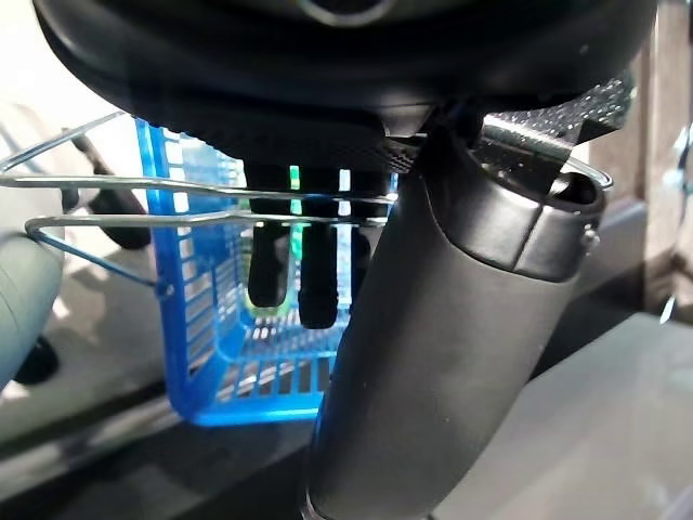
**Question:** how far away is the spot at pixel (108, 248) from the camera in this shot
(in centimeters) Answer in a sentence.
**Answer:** It's 54.3 cm away.

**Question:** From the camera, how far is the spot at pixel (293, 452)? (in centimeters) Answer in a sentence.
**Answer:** I'd estimate 63.2 cm.

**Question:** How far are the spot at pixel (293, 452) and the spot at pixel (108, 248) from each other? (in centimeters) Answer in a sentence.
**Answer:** My estimate is 46.1 cm.

